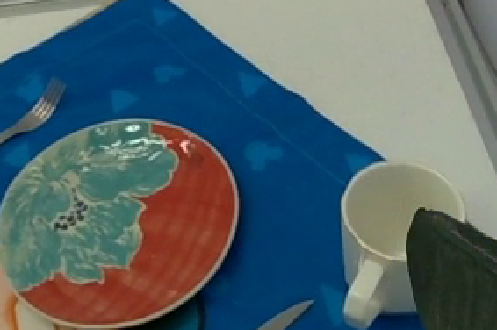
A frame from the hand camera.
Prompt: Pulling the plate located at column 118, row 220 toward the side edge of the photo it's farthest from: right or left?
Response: Right.

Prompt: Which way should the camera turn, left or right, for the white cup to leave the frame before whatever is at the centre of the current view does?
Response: Left.

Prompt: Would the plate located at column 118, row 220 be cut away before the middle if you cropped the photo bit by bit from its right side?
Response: No.

